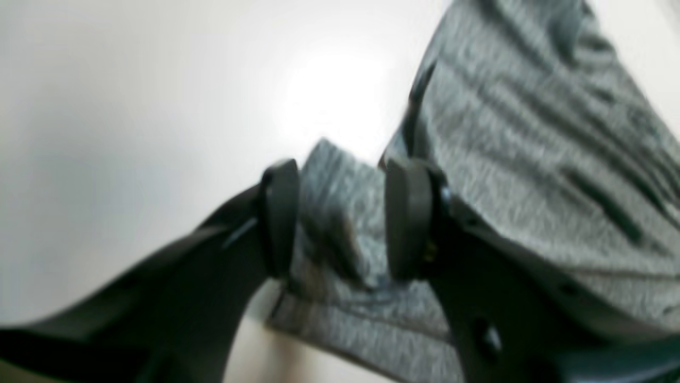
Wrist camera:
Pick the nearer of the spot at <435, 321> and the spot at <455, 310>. the spot at <455, 310>
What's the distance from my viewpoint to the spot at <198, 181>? 165 mm
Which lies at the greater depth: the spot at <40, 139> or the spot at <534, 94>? the spot at <534, 94>
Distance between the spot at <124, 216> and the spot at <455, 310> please 166 mm
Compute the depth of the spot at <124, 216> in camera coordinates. 153 mm
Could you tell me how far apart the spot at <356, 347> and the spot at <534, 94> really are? 249 mm
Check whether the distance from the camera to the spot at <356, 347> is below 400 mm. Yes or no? yes
